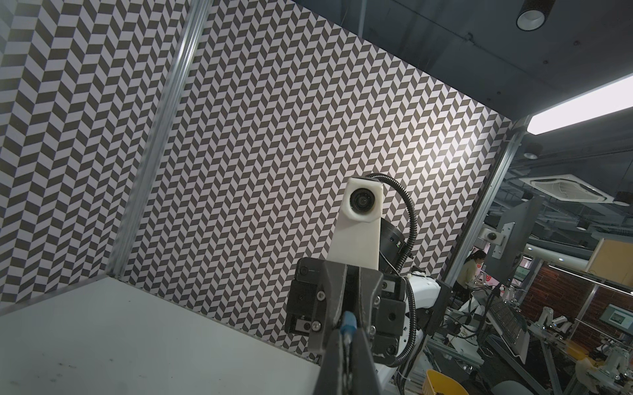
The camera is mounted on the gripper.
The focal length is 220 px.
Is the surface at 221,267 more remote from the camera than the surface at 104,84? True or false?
true
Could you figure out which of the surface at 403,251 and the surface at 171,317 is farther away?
The surface at 171,317 is more distant.
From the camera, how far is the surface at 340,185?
71.8 cm from the camera.
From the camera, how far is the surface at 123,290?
Looks like 63.1 cm.
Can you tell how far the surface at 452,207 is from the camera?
Close to 74.1 cm.
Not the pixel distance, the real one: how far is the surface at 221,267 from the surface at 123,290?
Close to 25.0 cm.
